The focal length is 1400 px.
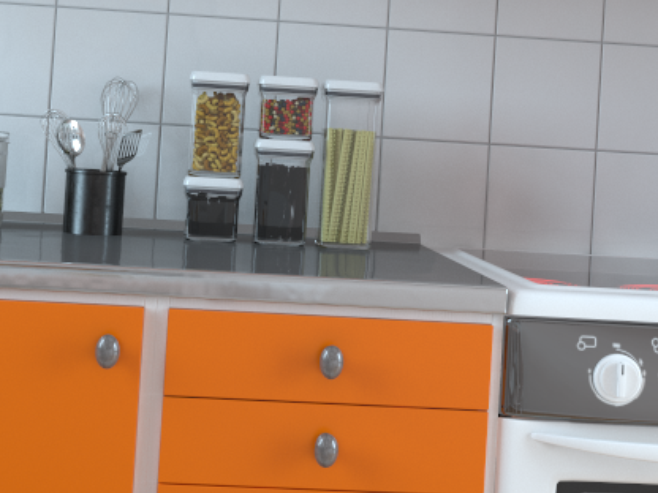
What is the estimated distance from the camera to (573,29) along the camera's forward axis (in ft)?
7.87

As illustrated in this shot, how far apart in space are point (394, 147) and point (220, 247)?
455 mm

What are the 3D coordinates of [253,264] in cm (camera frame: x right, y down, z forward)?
(-10, 2, 182)

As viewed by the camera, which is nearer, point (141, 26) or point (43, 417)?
point (43, 417)

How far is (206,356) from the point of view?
171 cm

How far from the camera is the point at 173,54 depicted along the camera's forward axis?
234 cm

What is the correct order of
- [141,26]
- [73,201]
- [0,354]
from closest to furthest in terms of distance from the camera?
1. [0,354]
2. [73,201]
3. [141,26]

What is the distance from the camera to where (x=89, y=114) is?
2330 mm

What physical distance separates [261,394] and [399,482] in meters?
0.20

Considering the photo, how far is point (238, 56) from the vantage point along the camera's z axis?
2.35m

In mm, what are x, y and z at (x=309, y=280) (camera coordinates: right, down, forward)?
(-24, 40, 1713)

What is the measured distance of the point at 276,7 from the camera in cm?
235

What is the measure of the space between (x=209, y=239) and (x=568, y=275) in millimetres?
554

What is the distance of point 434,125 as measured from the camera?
2388 mm

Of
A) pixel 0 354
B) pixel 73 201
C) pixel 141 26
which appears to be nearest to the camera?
pixel 0 354

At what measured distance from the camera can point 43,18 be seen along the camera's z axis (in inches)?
91.0

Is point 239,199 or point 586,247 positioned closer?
point 239,199

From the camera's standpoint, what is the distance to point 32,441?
1.70 m

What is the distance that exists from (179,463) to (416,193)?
32.8 inches

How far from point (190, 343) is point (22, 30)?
0.84 meters

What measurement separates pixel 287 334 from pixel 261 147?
511mm

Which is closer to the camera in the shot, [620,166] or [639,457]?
[639,457]

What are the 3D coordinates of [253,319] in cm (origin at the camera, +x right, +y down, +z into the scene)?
(-9, 9, 171)
